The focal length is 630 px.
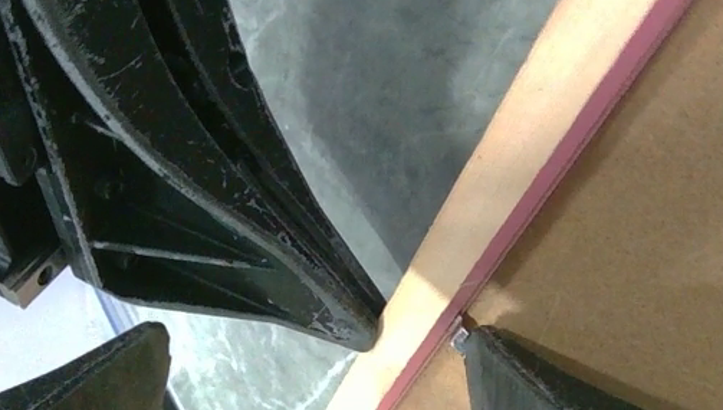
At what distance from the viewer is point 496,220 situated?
12.8cm

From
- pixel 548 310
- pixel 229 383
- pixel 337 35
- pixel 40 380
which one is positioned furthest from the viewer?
pixel 229 383

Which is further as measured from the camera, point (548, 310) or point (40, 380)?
point (548, 310)

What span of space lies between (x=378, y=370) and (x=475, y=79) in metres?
0.08

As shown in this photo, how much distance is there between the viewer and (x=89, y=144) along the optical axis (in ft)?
0.46

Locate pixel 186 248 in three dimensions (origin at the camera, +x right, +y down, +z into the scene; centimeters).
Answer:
(-4.6, 1.1, 16.1)

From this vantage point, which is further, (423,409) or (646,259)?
(423,409)

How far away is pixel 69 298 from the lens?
61.2 centimetres

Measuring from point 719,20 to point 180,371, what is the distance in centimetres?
39.8

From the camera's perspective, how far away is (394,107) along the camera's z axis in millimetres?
179

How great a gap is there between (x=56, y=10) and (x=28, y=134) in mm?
34

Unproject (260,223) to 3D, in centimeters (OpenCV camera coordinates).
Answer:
(-2.4, 0.5, 14.9)

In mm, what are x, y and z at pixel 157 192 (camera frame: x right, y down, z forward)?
(-52, -3, 157)

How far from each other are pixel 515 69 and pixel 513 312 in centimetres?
5.5

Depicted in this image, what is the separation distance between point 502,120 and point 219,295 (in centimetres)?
9.7

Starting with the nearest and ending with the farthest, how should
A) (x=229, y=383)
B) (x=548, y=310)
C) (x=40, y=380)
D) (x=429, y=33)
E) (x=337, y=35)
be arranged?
1. (x=40, y=380)
2. (x=548, y=310)
3. (x=429, y=33)
4. (x=337, y=35)
5. (x=229, y=383)

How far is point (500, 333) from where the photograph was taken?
14.3 centimetres

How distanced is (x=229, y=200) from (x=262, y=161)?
1.5 cm

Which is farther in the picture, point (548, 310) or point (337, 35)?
point (337, 35)

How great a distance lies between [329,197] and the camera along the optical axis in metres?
0.22

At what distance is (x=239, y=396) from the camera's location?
1.089 feet

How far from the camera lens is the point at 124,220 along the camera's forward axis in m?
0.16

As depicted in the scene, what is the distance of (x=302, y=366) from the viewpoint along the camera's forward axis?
26.1 cm
